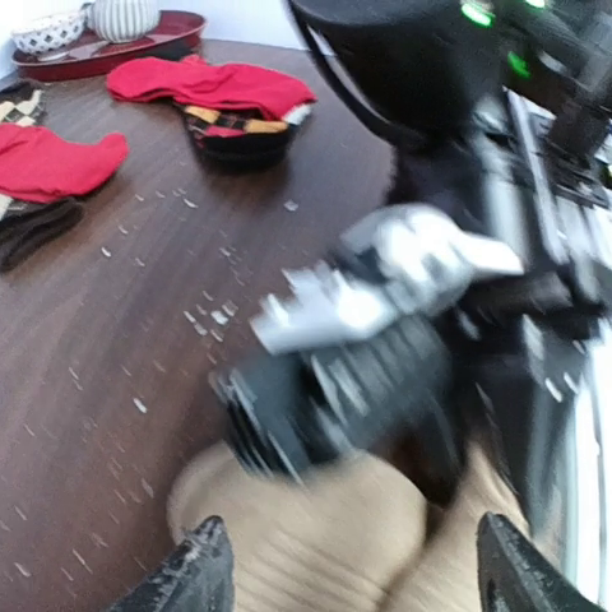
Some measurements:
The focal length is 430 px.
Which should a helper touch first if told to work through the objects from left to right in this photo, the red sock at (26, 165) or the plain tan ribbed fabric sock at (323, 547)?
The red sock
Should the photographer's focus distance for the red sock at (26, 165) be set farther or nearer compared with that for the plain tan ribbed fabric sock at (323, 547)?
Farther
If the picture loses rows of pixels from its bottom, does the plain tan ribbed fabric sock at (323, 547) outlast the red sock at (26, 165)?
No
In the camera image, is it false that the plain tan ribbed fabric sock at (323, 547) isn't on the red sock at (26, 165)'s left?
No
